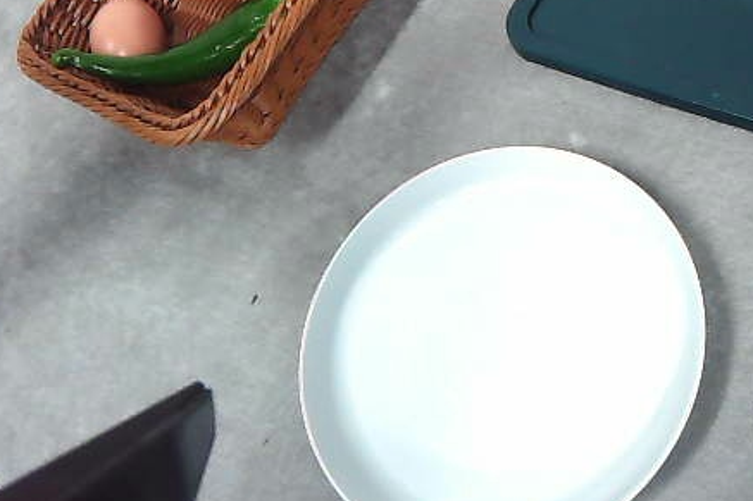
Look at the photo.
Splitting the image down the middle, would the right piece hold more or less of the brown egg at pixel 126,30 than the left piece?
less

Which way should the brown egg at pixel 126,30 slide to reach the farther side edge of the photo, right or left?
right

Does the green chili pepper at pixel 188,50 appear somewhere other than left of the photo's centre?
no

